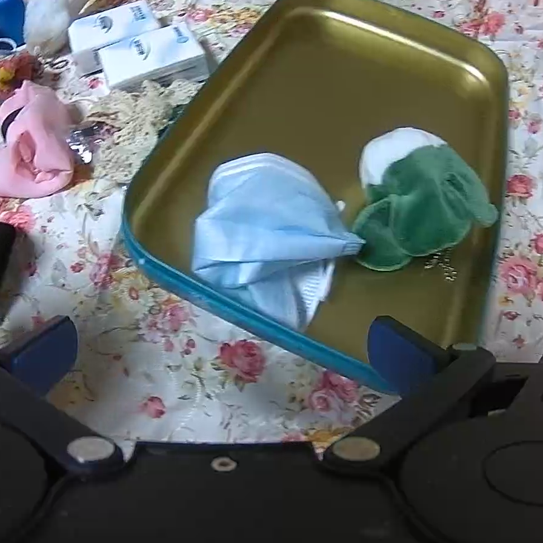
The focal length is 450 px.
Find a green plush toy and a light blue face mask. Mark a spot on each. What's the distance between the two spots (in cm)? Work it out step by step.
Green plush toy: pixel (415, 199), depth ≈ 22.1 cm
Light blue face mask: pixel (263, 235), depth ≈ 21.0 cm
Offset across the image ≈ 8.3 cm
Depth offset = 22.1 - 21.0 = 1.1 cm
Straight-line distance = sqrt(offset across the image^2 + depth offset^2) = sqrt(8.3^2 + 1.1^2) = 8.4 cm
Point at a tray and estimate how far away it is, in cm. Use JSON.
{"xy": [427, 53], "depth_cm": 35.0}
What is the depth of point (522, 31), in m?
0.319
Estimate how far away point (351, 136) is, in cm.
30.3
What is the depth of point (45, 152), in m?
0.266
